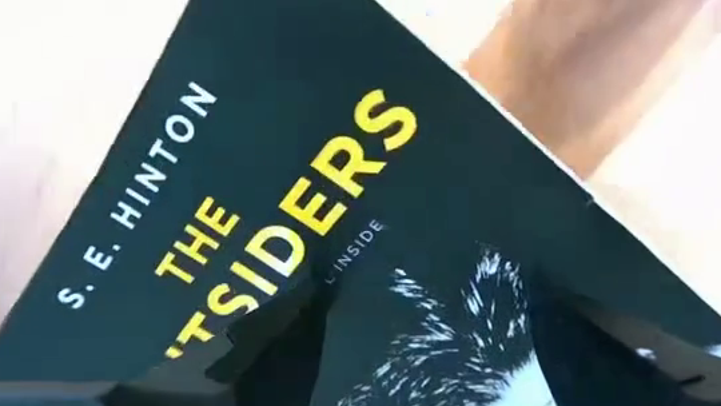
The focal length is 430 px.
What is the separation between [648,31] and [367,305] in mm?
91

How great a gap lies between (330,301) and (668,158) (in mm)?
93

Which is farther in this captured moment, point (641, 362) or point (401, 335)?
point (401, 335)

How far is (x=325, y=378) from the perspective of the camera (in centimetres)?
10.9

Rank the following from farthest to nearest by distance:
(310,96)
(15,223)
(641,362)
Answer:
(15,223)
(310,96)
(641,362)

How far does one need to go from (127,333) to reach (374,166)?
0.243ft

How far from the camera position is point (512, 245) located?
0.312ft

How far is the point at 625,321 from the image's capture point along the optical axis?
7.5 cm

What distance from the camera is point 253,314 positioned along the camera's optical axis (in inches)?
3.20

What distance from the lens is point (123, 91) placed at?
0.104 meters

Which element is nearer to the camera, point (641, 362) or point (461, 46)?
point (641, 362)

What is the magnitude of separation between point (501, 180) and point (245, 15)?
0.198ft

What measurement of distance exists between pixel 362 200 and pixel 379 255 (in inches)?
0.53

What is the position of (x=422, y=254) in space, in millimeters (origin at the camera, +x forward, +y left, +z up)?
(97, -14, -12)

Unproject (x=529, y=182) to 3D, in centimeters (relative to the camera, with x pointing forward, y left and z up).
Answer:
(9.0, -3.6, 0.4)

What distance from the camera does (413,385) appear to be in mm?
109

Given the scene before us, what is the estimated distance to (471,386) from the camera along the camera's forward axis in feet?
0.354

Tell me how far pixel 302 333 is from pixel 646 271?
79 millimetres

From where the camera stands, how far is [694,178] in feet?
0.351

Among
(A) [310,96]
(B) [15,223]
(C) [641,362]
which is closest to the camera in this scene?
(C) [641,362]

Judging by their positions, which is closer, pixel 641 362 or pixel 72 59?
pixel 641 362

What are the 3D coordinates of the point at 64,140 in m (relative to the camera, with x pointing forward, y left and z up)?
(0.109, 0.071, 0.015)

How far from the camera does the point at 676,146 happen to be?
104mm
